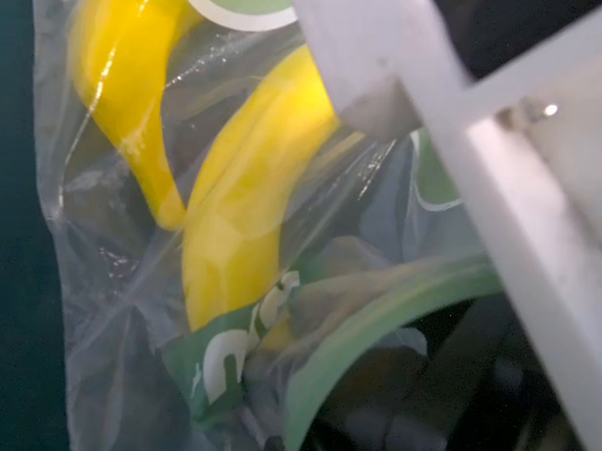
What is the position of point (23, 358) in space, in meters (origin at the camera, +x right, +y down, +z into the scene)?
(-0.079, 0.035, 0.121)

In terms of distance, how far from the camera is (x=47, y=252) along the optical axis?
0.426ft

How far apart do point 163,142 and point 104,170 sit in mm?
21

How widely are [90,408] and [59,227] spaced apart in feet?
0.171

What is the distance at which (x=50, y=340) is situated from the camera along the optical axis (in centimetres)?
12.5

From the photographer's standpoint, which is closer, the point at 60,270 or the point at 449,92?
the point at 449,92

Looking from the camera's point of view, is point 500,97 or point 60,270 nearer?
point 500,97

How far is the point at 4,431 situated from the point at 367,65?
129 millimetres

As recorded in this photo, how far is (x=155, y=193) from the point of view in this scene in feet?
0.442

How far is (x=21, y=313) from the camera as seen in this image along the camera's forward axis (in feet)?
0.403

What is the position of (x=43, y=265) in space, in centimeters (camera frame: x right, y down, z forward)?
(-7.9, 1.1, 12.9)

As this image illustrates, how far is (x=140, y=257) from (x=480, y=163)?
118 millimetres

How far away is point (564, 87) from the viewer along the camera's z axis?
0.041 metres

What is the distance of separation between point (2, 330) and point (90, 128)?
0.062 m

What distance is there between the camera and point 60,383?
12.4 centimetres

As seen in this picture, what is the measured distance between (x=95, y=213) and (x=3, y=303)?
0.034 meters

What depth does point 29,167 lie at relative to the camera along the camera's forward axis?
0.433 ft

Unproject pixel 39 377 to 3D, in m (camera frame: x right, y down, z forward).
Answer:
(-0.075, 0.040, 0.122)

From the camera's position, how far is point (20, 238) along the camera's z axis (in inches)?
4.99

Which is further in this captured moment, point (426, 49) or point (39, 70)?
point (39, 70)

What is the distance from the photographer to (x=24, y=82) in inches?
5.39
